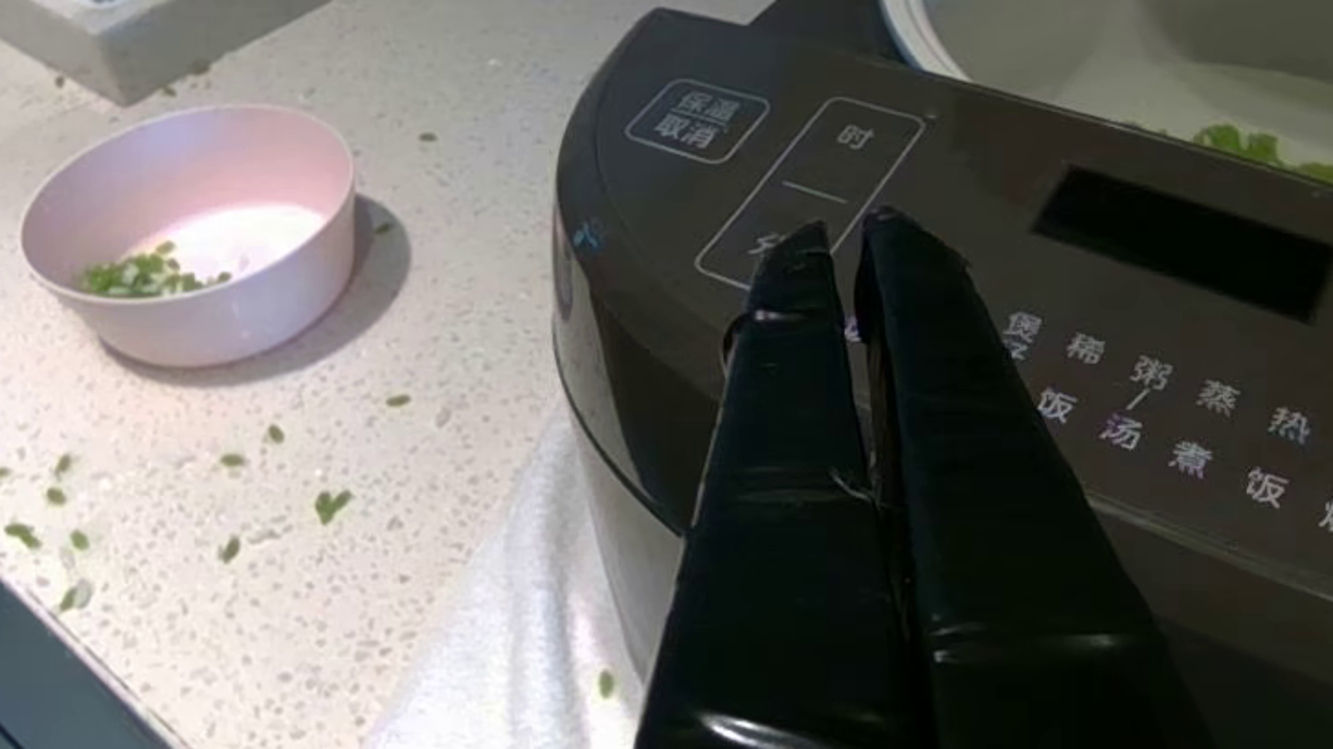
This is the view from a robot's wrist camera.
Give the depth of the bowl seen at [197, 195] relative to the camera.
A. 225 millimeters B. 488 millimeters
B.
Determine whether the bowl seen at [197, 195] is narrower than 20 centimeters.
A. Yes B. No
A.
